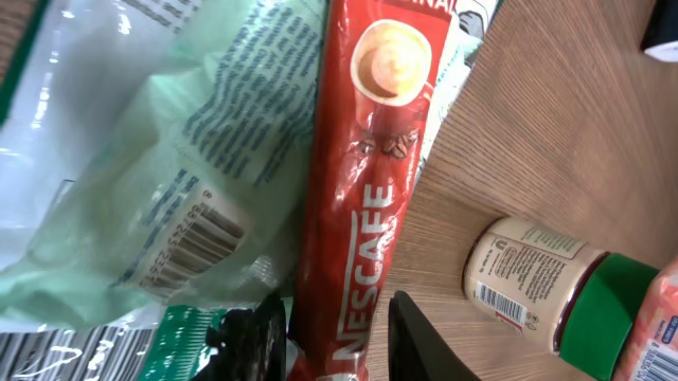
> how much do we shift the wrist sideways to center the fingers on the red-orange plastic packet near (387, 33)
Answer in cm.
right by 1.1 cm
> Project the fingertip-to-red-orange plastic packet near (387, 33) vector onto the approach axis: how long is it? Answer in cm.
1.1 cm
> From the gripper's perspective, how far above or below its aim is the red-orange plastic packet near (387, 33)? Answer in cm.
up by 7.0 cm
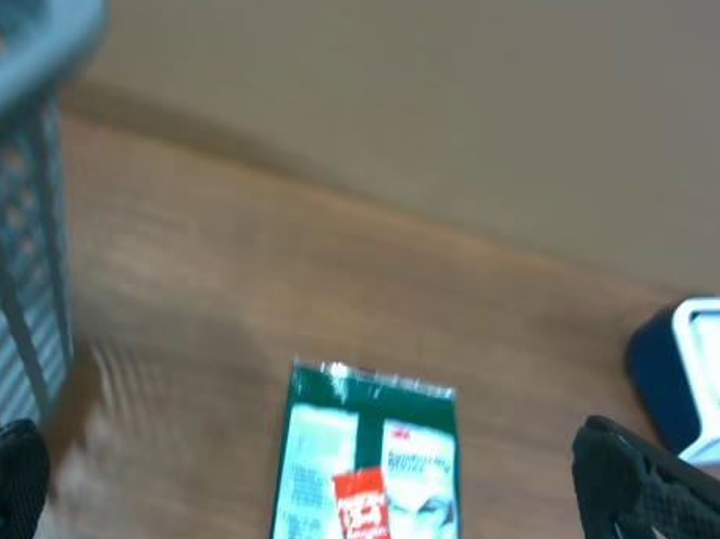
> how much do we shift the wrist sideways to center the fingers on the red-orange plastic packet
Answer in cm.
right by 2.9 cm
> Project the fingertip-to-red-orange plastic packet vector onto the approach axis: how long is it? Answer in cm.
15.1 cm
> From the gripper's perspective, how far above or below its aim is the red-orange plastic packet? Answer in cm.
down by 19.2 cm
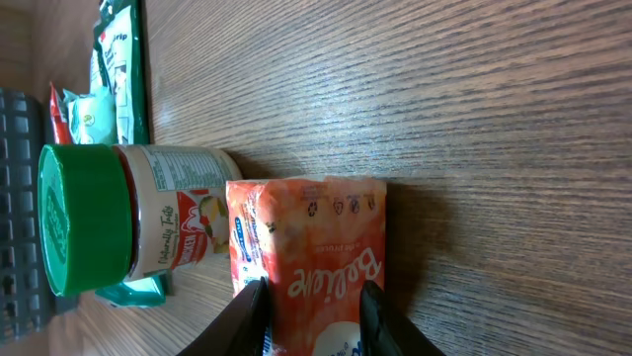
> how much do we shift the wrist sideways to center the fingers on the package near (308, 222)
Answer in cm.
left by 0.1 cm
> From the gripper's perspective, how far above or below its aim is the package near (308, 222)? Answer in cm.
up by 2.3 cm
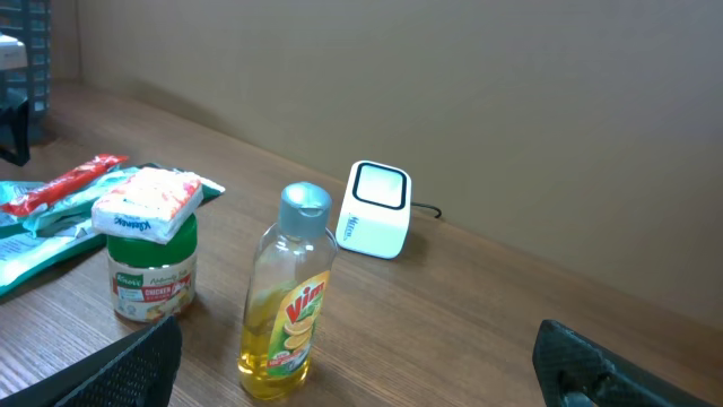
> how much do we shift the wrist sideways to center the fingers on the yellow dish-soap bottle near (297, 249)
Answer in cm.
left by 3.8 cm
